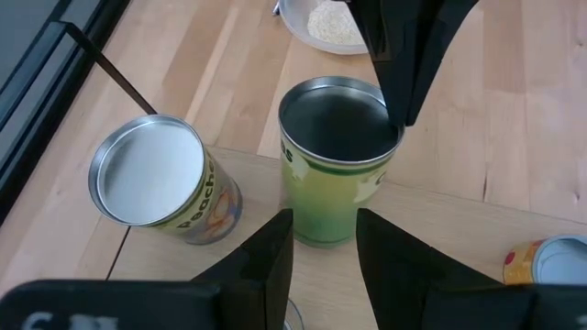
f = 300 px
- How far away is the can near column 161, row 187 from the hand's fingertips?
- 0.105 m.
